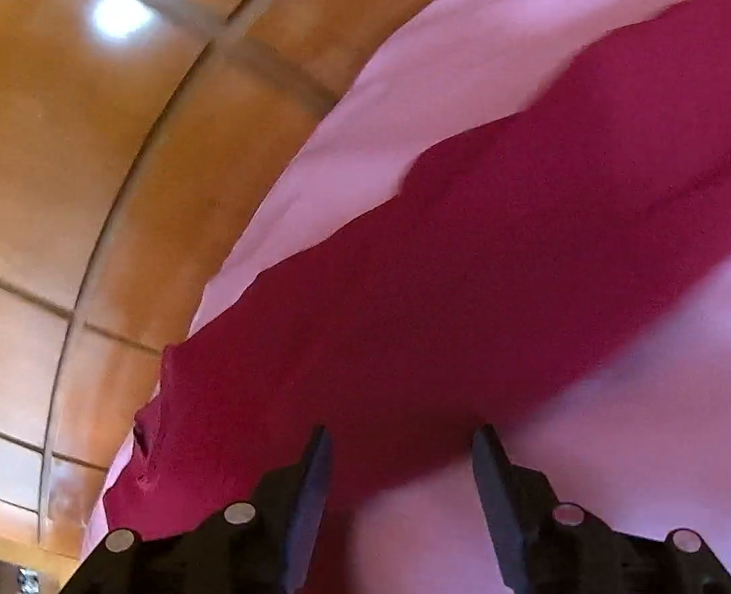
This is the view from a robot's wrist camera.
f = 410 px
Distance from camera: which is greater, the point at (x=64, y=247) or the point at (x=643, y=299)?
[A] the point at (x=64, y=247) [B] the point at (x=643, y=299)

[A] the point at (x=64, y=247)

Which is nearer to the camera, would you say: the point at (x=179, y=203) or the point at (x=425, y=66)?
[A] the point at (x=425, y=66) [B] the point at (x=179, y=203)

[A] the point at (x=425, y=66)

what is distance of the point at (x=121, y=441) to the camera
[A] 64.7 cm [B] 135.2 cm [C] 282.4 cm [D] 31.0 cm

[A] 64.7 cm

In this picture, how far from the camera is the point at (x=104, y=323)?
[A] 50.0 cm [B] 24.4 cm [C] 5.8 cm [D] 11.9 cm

[A] 50.0 cm

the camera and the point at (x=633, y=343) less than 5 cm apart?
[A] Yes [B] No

[B] No

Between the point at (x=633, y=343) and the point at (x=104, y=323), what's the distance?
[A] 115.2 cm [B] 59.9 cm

[B] 59.9 cm

